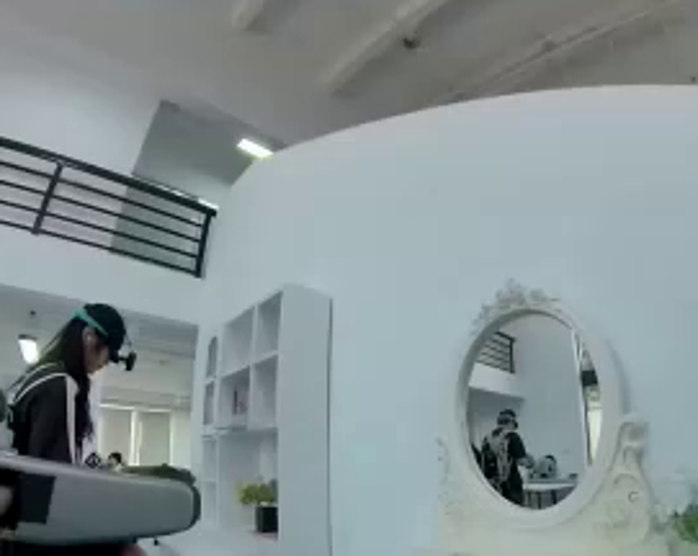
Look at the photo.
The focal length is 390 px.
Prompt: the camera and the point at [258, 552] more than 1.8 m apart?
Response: nope

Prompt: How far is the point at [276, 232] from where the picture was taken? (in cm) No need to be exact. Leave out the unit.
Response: 275

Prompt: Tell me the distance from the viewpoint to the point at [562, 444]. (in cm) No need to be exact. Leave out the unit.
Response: 86

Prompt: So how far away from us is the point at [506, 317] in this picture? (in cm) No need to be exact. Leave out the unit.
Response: 111

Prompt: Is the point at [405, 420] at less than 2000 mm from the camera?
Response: yep

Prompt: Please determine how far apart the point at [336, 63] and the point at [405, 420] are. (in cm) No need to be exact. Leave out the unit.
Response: 494

